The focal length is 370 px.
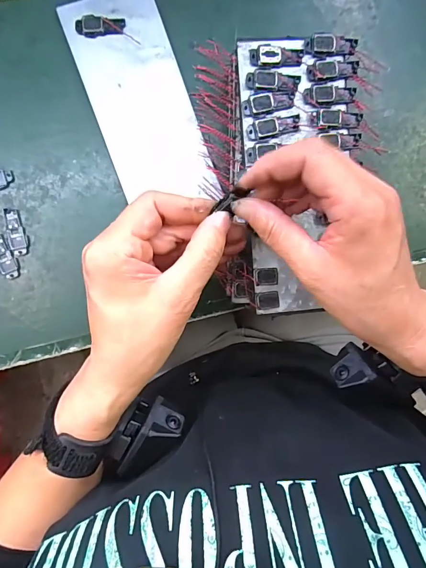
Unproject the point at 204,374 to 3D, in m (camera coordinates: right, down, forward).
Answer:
(-0.009, 0.095, 0.383)

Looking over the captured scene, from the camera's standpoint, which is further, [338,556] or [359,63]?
[359,63]

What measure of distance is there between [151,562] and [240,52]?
1.066 ft

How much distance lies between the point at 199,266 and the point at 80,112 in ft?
0.651

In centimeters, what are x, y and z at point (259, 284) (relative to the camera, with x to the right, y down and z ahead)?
(3.5, 0.1, 27.5)

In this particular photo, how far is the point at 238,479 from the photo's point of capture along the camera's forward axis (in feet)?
0.708

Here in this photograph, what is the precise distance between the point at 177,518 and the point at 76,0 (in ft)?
1.290

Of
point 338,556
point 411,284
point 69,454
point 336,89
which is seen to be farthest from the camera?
point 336,89

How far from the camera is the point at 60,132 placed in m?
0.311

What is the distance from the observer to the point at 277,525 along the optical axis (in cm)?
19.2

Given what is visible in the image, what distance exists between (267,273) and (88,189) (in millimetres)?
172

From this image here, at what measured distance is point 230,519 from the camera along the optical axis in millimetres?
197

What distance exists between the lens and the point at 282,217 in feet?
0.701

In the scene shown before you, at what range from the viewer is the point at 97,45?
1.010 ft

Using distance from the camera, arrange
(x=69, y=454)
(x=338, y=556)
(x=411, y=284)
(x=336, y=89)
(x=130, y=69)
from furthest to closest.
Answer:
(x=130, y=69) > (x=336, y=89) > (x=69, y=454) > (x=411, y=284) > (x=338, y=556)

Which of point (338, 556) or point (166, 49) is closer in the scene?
point (338, 556)

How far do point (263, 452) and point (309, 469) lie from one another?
0.030m

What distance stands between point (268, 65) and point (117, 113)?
0.429 ft

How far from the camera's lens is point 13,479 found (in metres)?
0.265

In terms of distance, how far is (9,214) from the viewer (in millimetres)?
310

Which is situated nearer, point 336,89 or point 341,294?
point 341,294

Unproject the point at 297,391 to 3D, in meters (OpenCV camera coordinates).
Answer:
(0.070, 0.090, 0.307)

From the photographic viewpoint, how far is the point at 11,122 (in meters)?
0.308
